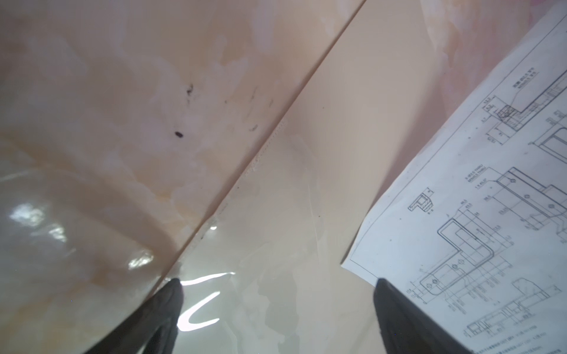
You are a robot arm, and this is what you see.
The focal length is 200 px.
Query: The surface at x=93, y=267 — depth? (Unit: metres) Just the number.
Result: 0.087
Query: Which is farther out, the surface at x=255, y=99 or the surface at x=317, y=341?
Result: surface at x=317, y=341
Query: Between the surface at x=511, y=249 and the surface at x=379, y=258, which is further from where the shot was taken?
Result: surface at x=379, y=258
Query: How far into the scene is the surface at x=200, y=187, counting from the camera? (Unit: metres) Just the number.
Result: 0.103
